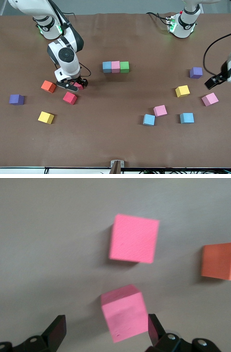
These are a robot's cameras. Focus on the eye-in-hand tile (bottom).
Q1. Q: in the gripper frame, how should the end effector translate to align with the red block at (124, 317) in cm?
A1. Jog 2.2 cm to the right and 1.7 cm down.

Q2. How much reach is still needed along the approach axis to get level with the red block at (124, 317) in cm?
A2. Roughly 3.0 cm ahead of the tips.

